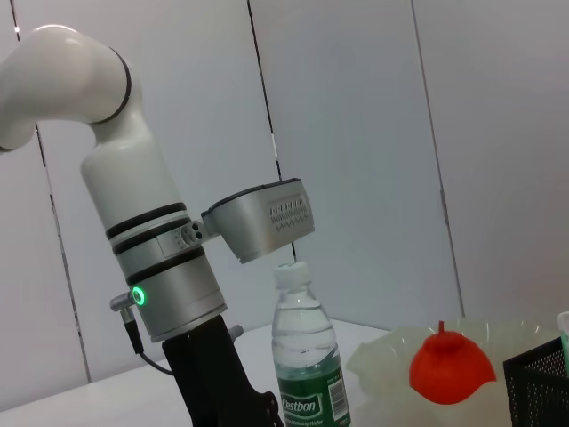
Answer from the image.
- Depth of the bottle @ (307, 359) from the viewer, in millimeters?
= 471
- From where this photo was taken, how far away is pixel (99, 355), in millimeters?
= 895
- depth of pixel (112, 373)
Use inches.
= 35.4
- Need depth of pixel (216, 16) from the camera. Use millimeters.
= 992
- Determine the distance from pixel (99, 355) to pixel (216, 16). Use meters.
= 0.629
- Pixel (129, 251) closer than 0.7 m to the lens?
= Yes.
